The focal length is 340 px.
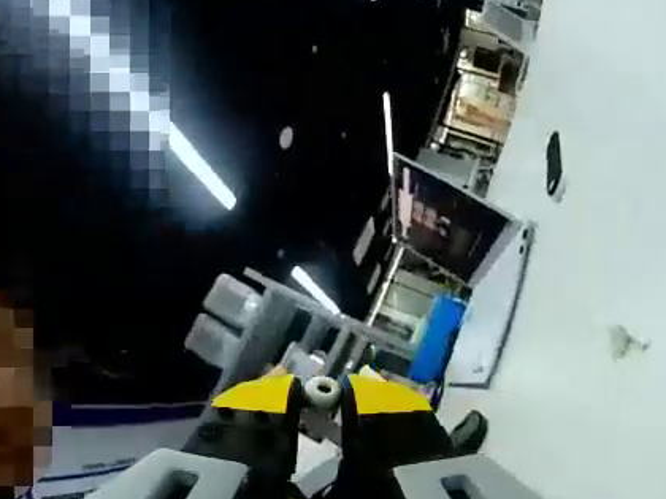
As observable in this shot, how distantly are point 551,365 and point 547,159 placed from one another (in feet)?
1.001

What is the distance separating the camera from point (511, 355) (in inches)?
13.99

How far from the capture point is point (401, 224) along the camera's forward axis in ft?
2.431

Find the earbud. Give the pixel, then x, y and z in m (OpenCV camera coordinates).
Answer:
(324,388), at (-0.003, 0.052, 0.117)

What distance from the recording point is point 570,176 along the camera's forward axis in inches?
12.77

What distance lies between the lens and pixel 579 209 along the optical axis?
0.275m

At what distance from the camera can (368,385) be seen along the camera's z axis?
0.104 meters

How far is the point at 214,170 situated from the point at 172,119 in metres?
0.641

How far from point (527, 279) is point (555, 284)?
0.385 ft

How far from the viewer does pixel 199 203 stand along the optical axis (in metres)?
2.635

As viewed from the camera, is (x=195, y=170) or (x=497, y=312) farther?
(x=195, y=170)

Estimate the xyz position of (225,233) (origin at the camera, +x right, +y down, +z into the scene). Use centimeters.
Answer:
(-101.5, -14.0, 306.3)

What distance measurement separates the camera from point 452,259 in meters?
0.709

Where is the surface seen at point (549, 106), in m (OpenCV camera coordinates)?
(0.408, -0.255, 0.486)

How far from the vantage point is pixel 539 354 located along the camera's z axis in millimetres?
270

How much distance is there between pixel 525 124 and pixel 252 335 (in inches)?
77.28

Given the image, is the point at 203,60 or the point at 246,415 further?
the point at 203,60

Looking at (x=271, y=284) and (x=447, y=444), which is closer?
(x=447, y=444)
